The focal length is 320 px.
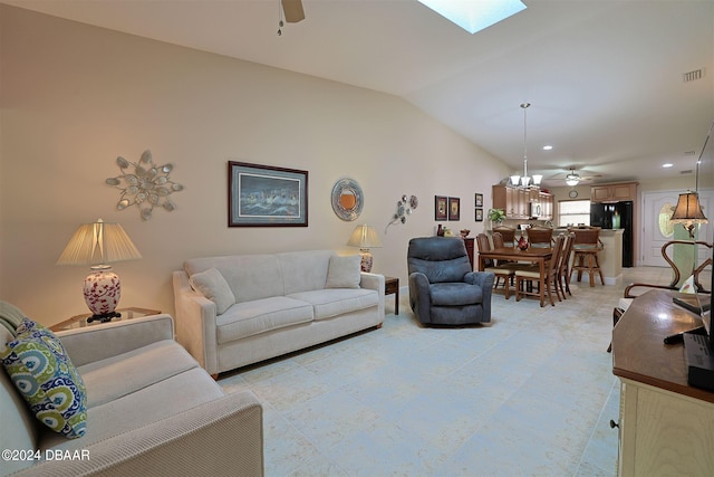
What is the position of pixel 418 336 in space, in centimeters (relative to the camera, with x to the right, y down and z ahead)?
(65, 103, 333)

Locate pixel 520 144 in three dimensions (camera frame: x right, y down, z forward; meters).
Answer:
(3.37, -1.93, 6.53)

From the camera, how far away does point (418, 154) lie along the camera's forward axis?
5.59 m

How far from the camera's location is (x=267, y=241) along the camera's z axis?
3.70m

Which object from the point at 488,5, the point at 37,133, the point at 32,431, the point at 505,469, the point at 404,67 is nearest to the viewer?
the point at 32,431

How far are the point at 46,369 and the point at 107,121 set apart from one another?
2429mm

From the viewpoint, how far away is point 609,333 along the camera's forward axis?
336 centimetres

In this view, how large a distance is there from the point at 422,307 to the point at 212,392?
8.23 feet

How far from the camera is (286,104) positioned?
150 inches

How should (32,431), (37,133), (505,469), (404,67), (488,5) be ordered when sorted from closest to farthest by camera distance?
(32,431), (505,469), (37,133), (488,5), (404,67)

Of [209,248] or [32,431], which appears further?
[209,248]

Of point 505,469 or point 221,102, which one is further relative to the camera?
point 221,102

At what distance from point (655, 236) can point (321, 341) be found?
31.9ft

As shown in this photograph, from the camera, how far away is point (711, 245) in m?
1.24

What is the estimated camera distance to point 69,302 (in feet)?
8.57

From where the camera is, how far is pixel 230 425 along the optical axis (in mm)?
988

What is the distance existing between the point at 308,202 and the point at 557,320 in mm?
3382

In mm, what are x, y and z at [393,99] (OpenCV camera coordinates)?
(581, -2218, 5078)

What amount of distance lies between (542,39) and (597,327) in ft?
10.9

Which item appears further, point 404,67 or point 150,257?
point 404,67

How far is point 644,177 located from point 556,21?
23.7ft

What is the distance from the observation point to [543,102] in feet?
15.9

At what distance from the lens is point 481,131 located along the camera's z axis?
620cm
